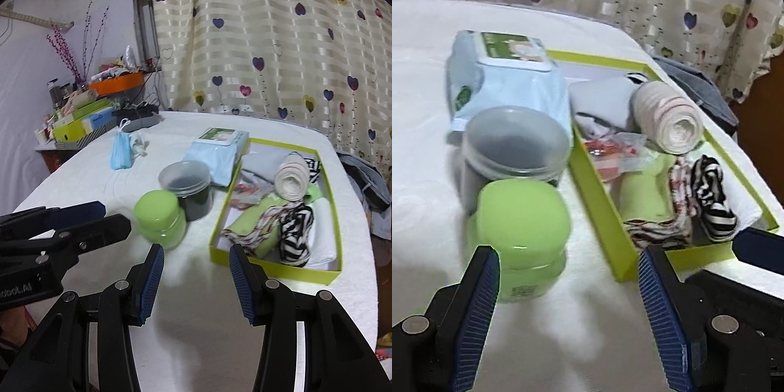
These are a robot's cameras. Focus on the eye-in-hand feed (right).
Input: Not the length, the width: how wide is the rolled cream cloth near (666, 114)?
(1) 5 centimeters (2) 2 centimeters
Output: 1
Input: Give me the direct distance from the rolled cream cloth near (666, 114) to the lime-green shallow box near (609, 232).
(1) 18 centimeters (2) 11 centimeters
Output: 2
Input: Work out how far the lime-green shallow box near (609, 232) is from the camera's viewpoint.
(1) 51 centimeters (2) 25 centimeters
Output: 2
